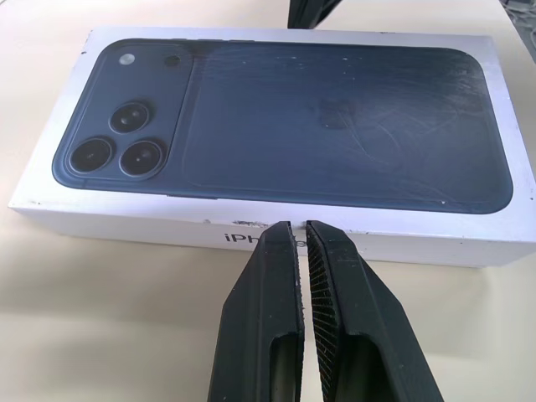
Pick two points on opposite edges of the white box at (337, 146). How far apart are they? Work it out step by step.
Actual size ≈ 17.9 cm
Endpoints: (42, 135), (525, 153)
Size in the image = sqrt((525 - 42)^2 + (153 - 135)^2) = 483 px
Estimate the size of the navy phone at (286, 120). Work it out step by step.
Actual size ≈ 16.4 cm
Endpoints: (75, 109), (498, 133)
Size in the image = sqrt((498 - 75)^2 + (133 - 109)^2) = 424 px
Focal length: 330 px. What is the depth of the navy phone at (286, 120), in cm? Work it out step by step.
Depth = focal length * actual size / size in the image = 330 * 16.4 / 424 = 12.8 cm
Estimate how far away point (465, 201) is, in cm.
10.5
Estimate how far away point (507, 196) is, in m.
0.10
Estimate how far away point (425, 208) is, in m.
0.10
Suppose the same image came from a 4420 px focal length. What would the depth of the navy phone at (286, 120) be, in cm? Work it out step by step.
Depth = focal length * actual size / size in the image = 4420 * 16.4 / 424 = 171.0 cm
